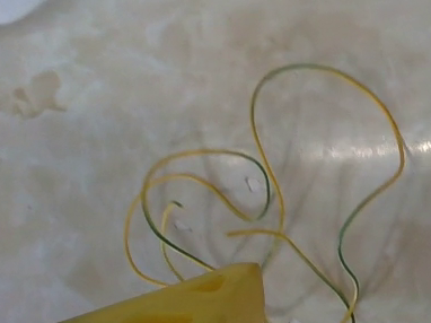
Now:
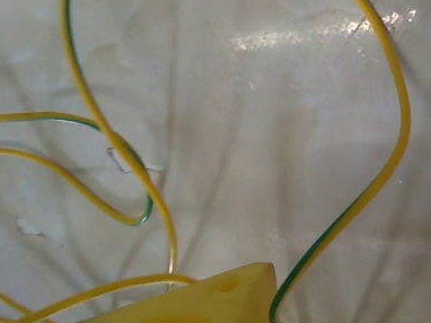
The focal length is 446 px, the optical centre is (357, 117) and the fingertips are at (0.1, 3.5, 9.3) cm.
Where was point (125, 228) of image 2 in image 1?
[245, 224]
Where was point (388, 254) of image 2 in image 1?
[390, 236]
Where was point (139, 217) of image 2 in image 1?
[255, 217]
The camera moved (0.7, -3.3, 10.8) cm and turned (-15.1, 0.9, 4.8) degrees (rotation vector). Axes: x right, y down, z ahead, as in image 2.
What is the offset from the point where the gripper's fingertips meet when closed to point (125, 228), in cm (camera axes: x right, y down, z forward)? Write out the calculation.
In image 1: (245, 224)
Lens distortion: small
Corrected for the turn = (245, 224) rotated by (15.1, -0.9, -4.8) degrees = (245, 114)
Disparity in x = 245 - 125 = 120 px
Pixels from centre = 245 - 357 = -112 px
Depth = (focal length * move right - pixels from centre * move ahead) / disparity = (446 * 0.7 - (-112) * 10.8) / 120 = (312.2 - (-1209.6)) / 120 = 1521.8 / 120 = 12.7 cm
Right of the camera = (x - centre x) * depth / focal length = (125 - 357) * 12.7 / 446 = -6.6 cm
Down from the camera = (y - centre y) * depth / focal length = (228 - 117) * 12.7 / 446 = 3.2 cm
Offset = (right, down, depth) - fingertips = (-6.6, 3.2, 12.7) - (0.1, 3.5, 9.3) = (-6.7, -0.3, 3.4) cm
Between the fingers? no
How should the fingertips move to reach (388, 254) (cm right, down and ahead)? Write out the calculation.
In image 1: (390, 236)
Lens distortion: small
Corrected for the turn = (390, 236) rotated by (15.1, -0.9, -4.8) degrees = (387, 113)
Disparity in y = 113 - 254 = -141 px
Pixels from centre = 113 - 117 = -4 px
Depth = (focal length * move down - pixels from centre * move ahead) / disparity = (446 * (-3.3) - (-4) * 10.8) / (-141) = (-1471.8 - (-43.2)) / (-141) = -1428.6 / (-141) = 10.1 cm
Right of the camera = (x - centre x) * depth / focal length = (388 - 357) * 10.1 / 446 = 0.7 cm
Down from the camera = (y - centre y) * depth / focal length = (254 - 117) * 10.1 / 446 = 3.1 cm
Offset = (right, down, depth) - fingertips = (0.7, 3.1, 10.1) - (0.1, 3.5, 9.3) = (0.6, -0.4, 0.8) cm
Between the fingers? maybe
